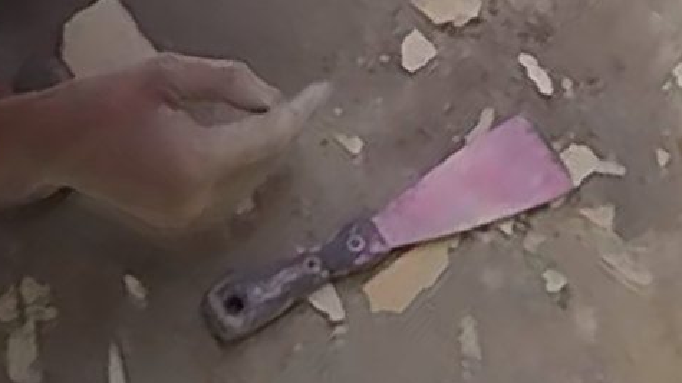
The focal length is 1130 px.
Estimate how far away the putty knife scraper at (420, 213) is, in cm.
59.2
